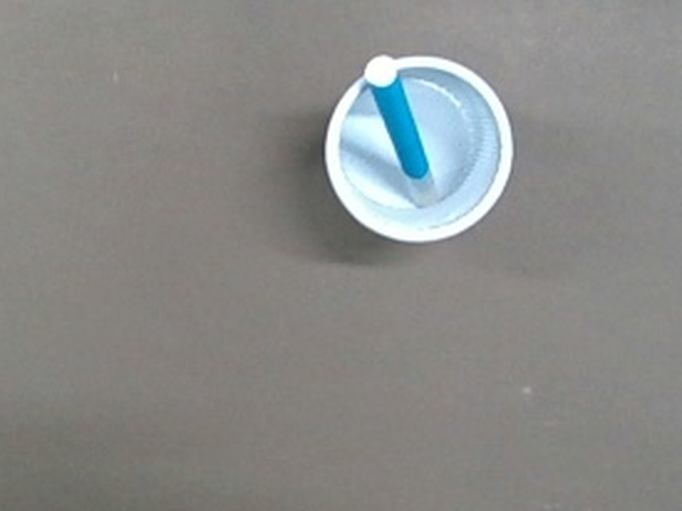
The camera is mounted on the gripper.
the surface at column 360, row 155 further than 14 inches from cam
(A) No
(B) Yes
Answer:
(B) Yes
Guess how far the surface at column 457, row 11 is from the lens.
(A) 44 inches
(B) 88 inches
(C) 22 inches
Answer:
(C) 22 inches
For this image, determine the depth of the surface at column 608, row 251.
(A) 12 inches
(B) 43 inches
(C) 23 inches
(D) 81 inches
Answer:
(C) 23 inches
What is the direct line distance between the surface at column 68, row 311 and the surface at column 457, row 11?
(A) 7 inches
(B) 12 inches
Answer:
(B) 12 inches
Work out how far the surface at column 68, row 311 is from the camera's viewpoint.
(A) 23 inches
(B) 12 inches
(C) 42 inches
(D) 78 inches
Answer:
(A) 23 inches
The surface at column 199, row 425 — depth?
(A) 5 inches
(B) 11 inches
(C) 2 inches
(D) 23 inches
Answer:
(D) 23 inches
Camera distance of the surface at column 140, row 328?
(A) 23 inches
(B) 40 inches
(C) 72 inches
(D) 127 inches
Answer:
(A) 23 inches
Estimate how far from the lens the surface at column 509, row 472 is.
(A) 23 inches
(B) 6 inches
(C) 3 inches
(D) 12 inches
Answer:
(A) 23 inches
